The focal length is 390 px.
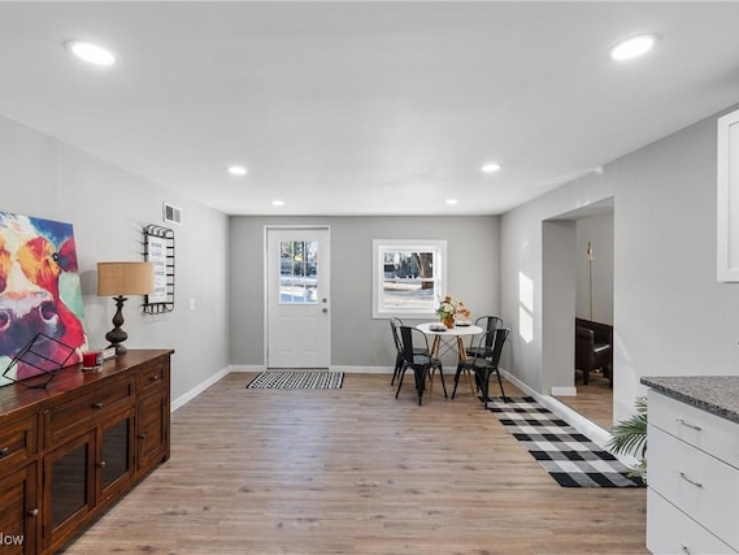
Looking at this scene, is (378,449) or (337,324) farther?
(337,324)

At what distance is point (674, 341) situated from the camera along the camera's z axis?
2.48 metres

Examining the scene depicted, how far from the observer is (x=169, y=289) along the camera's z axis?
4.04 metres

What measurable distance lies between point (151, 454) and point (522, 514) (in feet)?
8.36

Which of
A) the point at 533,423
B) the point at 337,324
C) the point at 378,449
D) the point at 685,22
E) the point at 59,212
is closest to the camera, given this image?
the point at 685,22

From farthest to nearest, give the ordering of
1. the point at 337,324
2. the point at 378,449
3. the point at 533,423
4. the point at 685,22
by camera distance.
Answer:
the point at 337,324
the point at 533,423
the point at 378,449
the point at 685,22

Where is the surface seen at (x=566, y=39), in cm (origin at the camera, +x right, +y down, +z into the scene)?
(75, -90, 149)

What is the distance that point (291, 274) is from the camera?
5998 mm

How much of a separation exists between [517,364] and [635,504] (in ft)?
9.27

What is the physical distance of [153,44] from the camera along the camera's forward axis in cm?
152

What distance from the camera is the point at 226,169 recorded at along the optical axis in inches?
132

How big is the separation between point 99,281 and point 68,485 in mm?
1332

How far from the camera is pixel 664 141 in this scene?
257 centimetres

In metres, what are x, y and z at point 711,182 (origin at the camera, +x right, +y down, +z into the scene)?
(1.92, -0.53, 2.21)

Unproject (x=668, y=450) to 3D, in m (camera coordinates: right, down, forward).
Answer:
(1.34, 0.78, 1.76)

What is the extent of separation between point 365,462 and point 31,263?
8.47 ft

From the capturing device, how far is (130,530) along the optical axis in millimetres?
2209

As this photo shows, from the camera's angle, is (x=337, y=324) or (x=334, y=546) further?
(x=337, y=324)

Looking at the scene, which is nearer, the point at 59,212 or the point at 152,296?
the point at 59,212

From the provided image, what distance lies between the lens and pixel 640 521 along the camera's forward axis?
2307 millimetres

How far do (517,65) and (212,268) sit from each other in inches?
180

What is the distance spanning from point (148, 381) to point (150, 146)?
1658 millimetres

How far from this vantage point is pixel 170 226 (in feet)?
13.6
